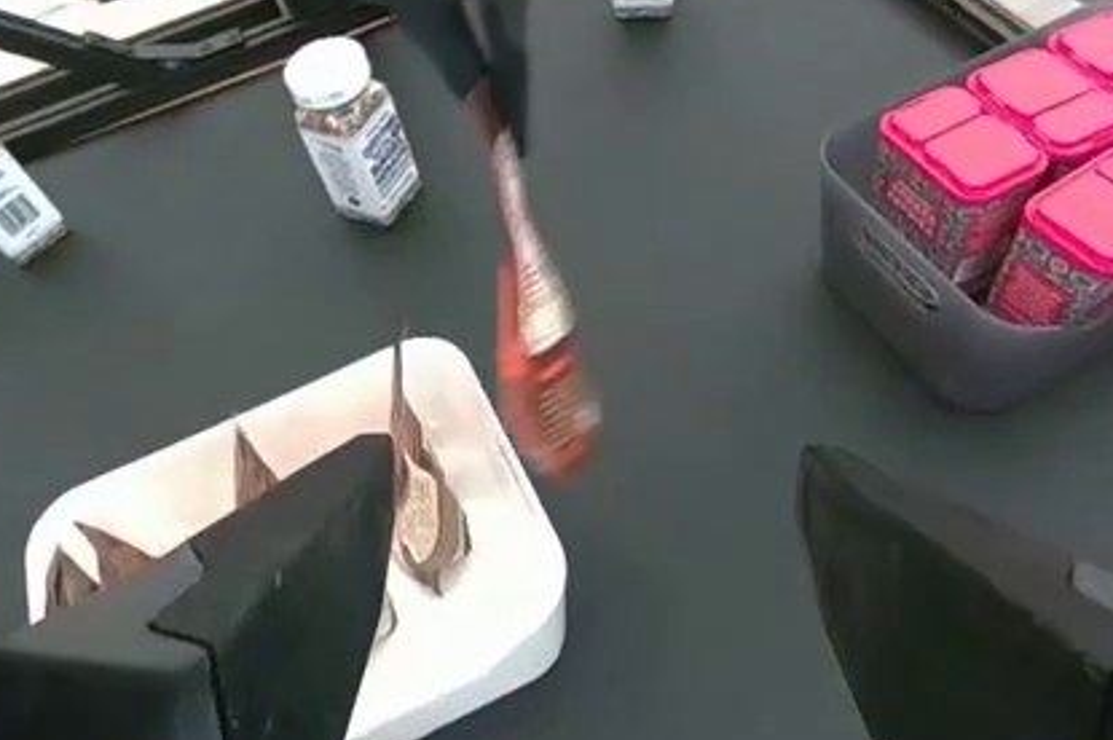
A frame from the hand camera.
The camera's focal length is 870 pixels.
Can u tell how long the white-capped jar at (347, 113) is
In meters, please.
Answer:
approximately 0.112m
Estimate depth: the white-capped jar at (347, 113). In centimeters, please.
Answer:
approximately 46.8cm
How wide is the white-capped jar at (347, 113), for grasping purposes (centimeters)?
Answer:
approximately 5.5cm
